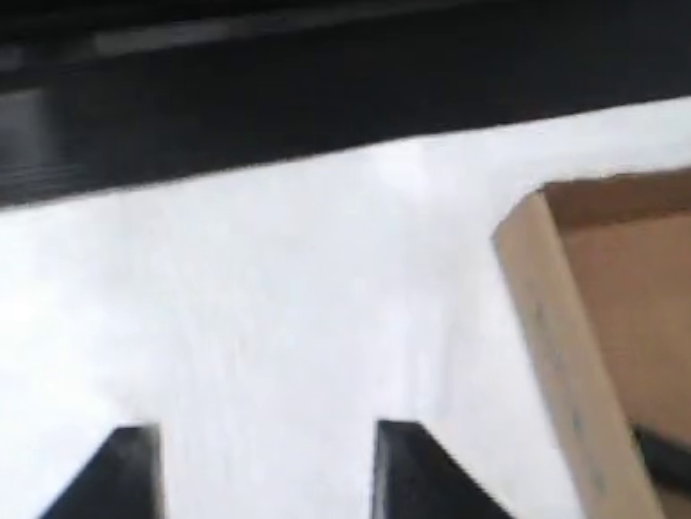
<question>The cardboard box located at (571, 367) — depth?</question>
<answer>35.7 centimetres</answer>
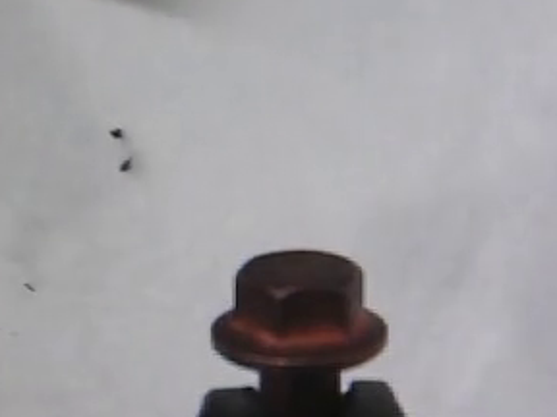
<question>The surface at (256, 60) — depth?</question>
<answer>28.4 centimetres</answer>
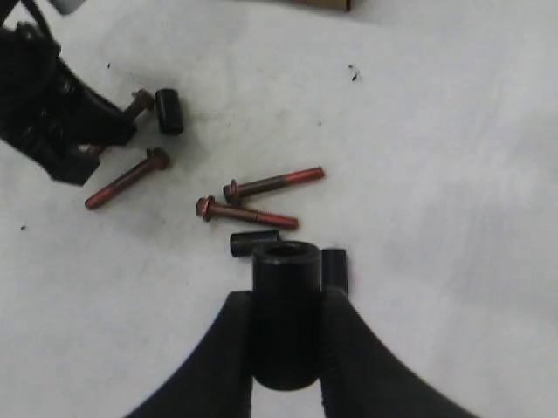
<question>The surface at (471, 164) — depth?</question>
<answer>29.5 centimetres</answer>
